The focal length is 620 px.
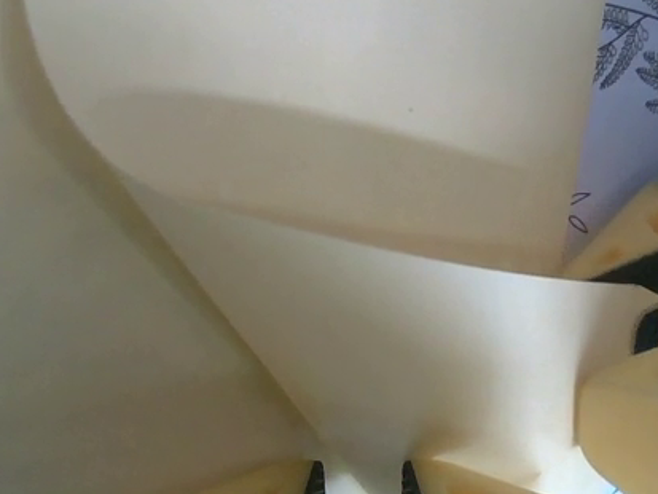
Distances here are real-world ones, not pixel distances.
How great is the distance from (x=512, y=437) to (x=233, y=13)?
0.075 m

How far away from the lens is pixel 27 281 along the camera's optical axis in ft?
0.231

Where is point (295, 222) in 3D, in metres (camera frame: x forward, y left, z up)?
(0.086, 0.005, 0.003)

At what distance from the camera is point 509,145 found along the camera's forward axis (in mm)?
107

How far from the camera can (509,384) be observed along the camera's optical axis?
3.71 inches

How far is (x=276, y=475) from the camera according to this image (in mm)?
83

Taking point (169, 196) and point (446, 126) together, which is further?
point (446, 126)

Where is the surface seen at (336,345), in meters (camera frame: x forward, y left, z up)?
(0.087, -0.001, -0.014)

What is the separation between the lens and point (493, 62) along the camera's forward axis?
101 mm

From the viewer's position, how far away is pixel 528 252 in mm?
115

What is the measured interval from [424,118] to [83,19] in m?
0.050

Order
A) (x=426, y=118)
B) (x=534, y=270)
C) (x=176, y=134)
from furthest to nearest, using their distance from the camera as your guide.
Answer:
(x=534, y=270)
(x=426, y=118)
(x=176, y=134)

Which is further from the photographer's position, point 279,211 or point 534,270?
point 534,270

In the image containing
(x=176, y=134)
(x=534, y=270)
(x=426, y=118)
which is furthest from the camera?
(x=534, y=270)

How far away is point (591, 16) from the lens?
11.2cm

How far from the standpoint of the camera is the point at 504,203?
0.109 metres

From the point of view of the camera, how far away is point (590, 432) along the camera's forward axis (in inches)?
3.48

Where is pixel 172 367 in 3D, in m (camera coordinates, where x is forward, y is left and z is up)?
(0.082, 0.020, -0.016)

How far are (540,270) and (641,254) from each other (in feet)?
0.064

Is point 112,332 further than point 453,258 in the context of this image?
No

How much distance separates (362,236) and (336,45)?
27 millimetres

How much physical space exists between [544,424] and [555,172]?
0.046 metres

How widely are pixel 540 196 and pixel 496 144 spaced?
0.053ft
